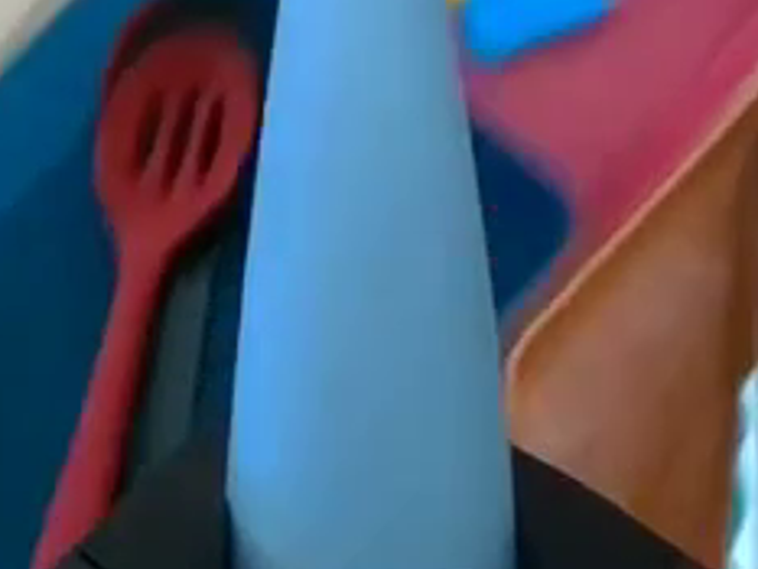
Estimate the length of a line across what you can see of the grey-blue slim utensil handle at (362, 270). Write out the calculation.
True size ≈ 2.0 cm
Endpoints: (248, 272), (486, 268)
Size in the image = √((486 − 248)² + (272 − 268)²) = 238 px
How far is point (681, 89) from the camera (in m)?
0.423
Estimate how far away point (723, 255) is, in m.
0.407
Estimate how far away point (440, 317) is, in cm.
8.4
